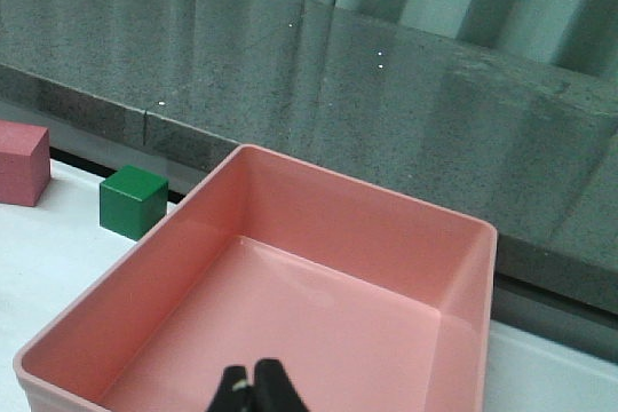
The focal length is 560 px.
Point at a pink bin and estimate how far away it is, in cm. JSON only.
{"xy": [262, 323], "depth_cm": 48.5}
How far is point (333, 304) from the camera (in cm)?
52.0
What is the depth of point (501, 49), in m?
1.041
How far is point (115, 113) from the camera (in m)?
0.580
